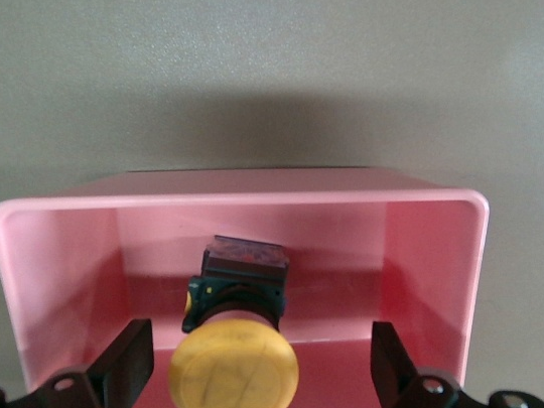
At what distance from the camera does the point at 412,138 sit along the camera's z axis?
180 millimetres

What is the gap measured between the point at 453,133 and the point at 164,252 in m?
0.149

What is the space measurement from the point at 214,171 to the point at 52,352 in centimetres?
8.9

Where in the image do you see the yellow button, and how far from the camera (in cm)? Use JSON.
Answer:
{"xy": [234, 377], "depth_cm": 11.3}

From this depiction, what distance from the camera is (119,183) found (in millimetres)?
145

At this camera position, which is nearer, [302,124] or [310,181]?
[310,181]

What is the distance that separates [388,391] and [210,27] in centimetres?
15.2

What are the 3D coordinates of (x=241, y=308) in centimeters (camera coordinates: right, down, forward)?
(-1.0, 3.4, 12.8)

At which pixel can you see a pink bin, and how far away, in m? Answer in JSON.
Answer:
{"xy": [238, 199], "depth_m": 0.115}

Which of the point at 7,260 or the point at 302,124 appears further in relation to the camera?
the point at 302,124

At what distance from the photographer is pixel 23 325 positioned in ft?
0.390

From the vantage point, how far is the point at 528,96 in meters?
0.176

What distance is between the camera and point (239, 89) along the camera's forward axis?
0.170 m

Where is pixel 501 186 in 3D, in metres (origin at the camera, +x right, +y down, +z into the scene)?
(0.115, -0.009, 0.189)

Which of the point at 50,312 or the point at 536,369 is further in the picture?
the point at 536,369

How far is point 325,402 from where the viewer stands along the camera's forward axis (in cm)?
17.6

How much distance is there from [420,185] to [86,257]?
4.99 inches

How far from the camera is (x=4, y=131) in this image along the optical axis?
0.560ft

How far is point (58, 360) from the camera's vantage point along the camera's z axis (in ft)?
0.449
